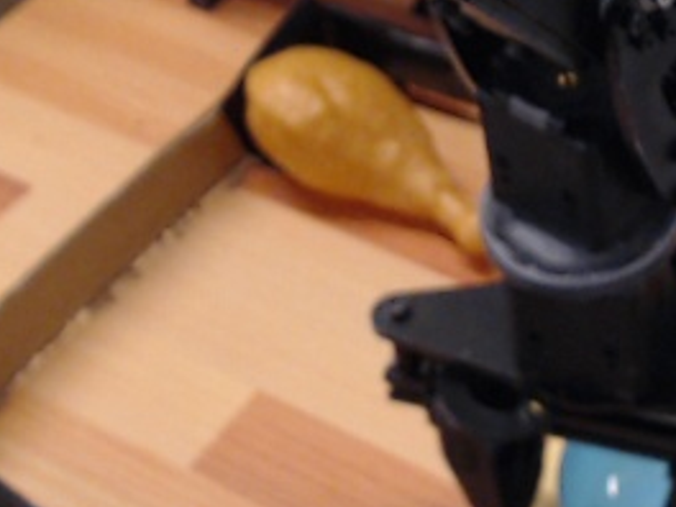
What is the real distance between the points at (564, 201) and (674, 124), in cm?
2.7
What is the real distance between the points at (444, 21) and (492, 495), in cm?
13.3
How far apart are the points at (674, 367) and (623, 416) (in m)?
0.021
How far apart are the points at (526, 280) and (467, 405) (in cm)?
6.3
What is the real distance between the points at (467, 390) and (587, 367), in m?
0.039
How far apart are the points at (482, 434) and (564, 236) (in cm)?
7.2
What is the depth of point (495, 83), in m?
0.280
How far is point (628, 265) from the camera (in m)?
0.293
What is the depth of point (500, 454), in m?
0.360
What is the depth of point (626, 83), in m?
0.252
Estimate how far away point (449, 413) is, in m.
0.349
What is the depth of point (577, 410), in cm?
33.0
